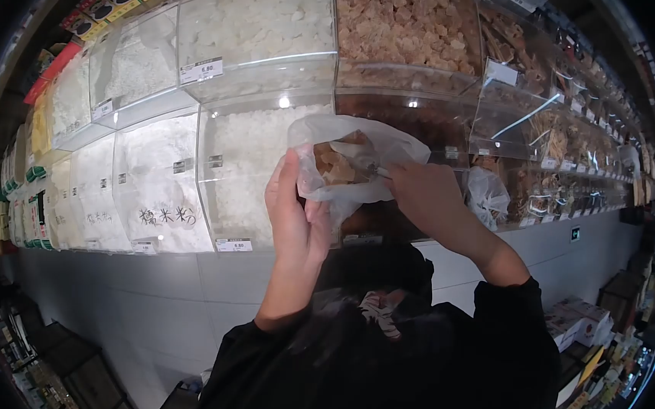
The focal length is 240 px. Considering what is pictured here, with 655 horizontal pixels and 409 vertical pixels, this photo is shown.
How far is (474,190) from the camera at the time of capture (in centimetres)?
55.9

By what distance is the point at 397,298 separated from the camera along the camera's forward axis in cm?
35.6

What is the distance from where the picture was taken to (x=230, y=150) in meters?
0.607

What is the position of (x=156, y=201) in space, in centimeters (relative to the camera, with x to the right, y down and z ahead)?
(-52.0, -1.5, 58.4)

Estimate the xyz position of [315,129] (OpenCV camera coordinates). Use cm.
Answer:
(-1.3, -8.2, 24.9)

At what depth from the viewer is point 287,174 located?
23.7 cm

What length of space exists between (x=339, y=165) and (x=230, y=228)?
1.252 feet

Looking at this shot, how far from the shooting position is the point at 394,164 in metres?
0.320

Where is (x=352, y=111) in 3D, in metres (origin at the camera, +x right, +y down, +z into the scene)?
(0.061, -0.232, 0.556)

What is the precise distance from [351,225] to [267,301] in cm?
32.6

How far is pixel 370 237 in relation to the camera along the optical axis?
59.4 centimetres

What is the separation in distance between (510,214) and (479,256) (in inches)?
26.03

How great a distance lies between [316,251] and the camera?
0.859ft

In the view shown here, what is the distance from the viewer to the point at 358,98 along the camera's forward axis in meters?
0.558

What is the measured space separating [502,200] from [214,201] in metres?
0.898

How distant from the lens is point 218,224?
611 millimetres
